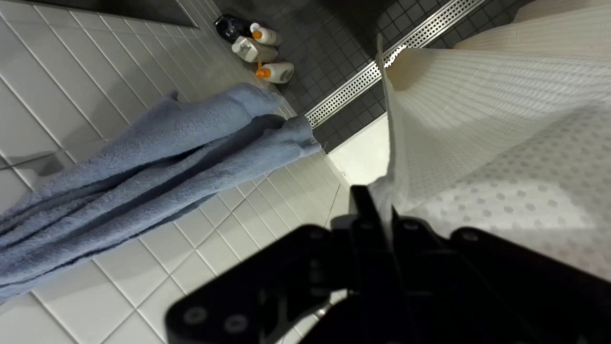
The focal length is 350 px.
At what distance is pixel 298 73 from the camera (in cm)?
146.0

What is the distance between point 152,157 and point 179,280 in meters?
0.211

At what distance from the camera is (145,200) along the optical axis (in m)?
0.422

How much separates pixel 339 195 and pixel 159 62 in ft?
2.617

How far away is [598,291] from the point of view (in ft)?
0.309

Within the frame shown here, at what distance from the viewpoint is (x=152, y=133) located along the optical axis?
0.463 m

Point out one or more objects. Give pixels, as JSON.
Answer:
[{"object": "white curtain", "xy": [477, 124]}]

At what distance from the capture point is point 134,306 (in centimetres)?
45.9

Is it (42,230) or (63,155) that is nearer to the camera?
(42,230)

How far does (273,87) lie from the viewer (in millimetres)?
1461

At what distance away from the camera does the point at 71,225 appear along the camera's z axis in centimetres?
33.0

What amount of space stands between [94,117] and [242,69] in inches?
30.40

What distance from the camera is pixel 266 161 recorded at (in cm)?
65.4

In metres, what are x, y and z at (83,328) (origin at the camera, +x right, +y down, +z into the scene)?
(-0.251, 0.176, 0.396)

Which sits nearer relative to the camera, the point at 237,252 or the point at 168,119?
the point at 168,119

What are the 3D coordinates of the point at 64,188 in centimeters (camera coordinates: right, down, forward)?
(-23.8, 1.6, 34.5)

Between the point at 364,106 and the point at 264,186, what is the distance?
0.705 meters

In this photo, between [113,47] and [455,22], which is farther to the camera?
[455,22]
